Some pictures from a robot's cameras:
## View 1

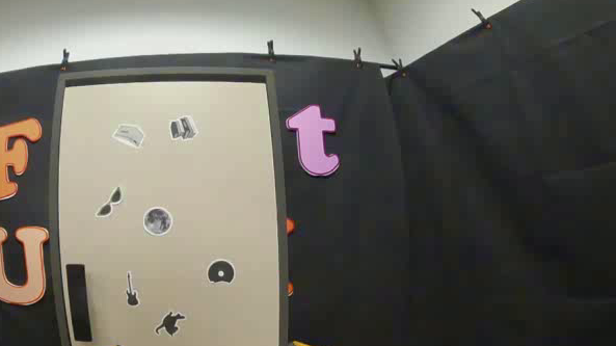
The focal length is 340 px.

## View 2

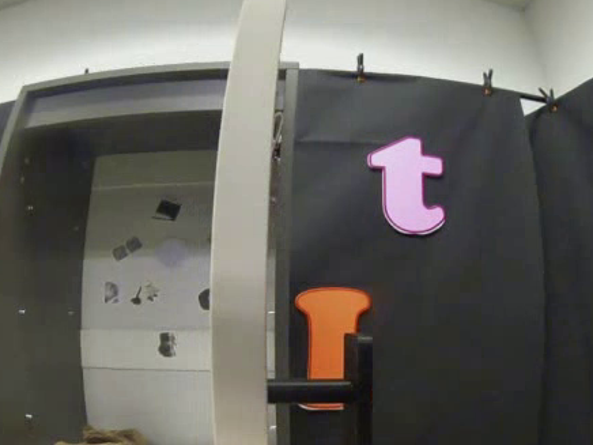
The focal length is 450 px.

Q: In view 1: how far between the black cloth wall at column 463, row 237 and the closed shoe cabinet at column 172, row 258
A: 1017 millimeters
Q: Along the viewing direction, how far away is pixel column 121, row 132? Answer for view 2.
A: 650 millimeters
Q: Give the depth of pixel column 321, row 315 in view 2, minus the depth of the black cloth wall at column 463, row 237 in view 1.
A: -172 millimeters
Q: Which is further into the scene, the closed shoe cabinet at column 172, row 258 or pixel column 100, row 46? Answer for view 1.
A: Pixel column 100, row 46
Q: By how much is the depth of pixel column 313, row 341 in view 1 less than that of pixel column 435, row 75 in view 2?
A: 265 millimeters
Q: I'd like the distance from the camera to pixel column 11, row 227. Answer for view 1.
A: 732 millimeters
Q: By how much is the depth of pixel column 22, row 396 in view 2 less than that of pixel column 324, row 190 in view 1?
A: 722 millimeters
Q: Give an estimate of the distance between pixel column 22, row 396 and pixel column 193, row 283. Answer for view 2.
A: 362 millimeters
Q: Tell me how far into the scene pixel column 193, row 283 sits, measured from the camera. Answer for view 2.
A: 752 millimeters
